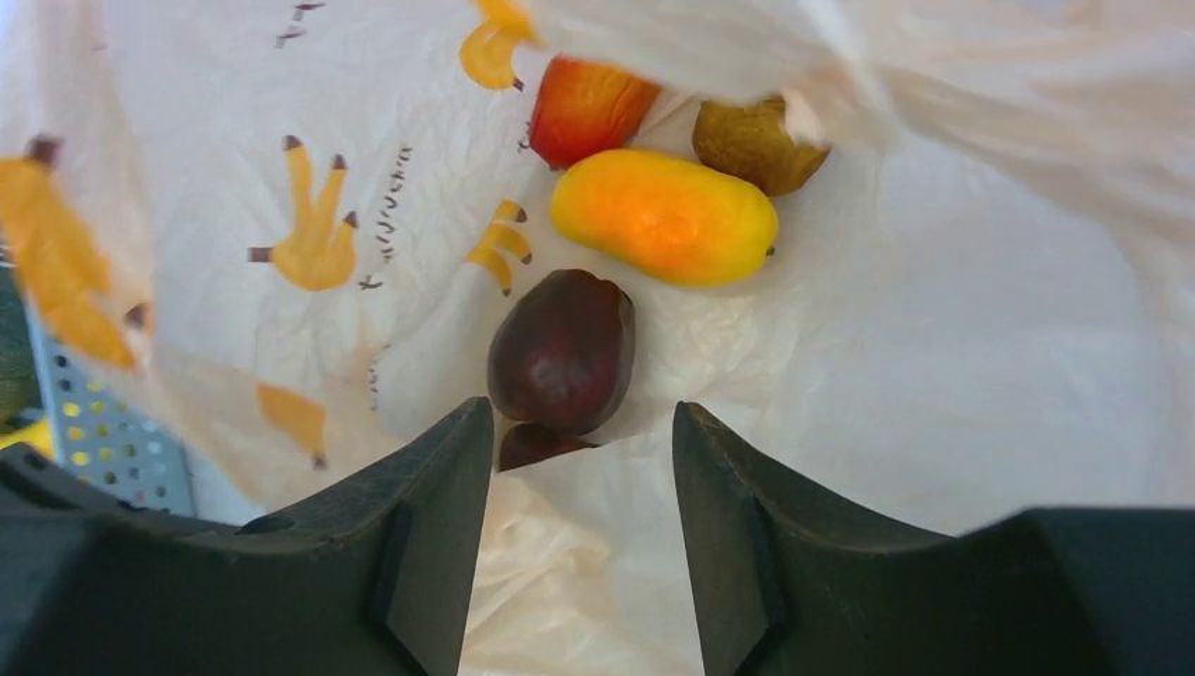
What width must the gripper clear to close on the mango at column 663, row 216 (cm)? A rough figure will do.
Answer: 6 centimetres.
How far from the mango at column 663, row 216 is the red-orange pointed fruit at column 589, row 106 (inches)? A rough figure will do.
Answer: 3 inches.
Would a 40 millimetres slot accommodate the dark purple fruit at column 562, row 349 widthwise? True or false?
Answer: False.
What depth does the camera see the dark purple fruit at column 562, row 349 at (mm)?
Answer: 290 millimetres.
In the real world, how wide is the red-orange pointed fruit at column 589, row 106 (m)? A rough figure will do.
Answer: 0.05 metres.
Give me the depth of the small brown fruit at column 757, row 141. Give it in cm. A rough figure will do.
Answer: 29 centimetres.
